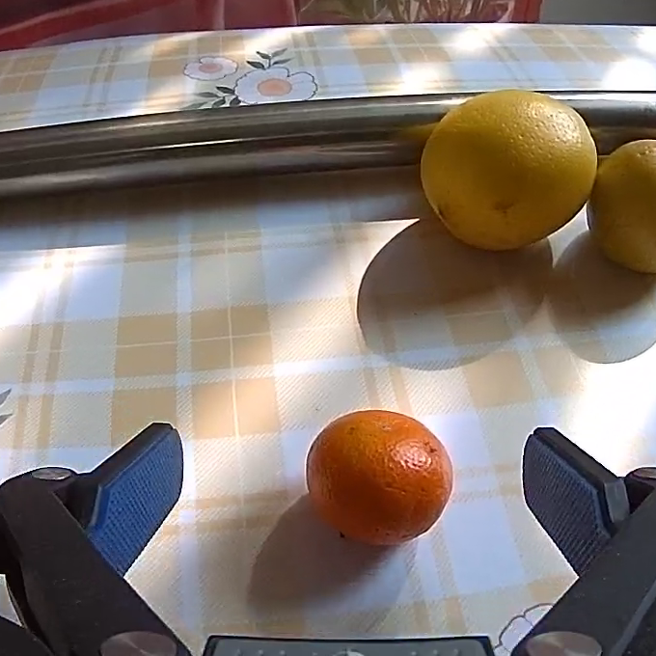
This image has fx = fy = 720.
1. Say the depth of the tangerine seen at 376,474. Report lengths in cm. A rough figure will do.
about 15 cm
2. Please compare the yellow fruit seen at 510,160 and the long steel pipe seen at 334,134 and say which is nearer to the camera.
the yellow fruit
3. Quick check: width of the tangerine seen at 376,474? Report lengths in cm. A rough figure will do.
about 3 cm
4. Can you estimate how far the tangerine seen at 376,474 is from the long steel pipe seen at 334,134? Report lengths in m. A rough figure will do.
about 0.14 m
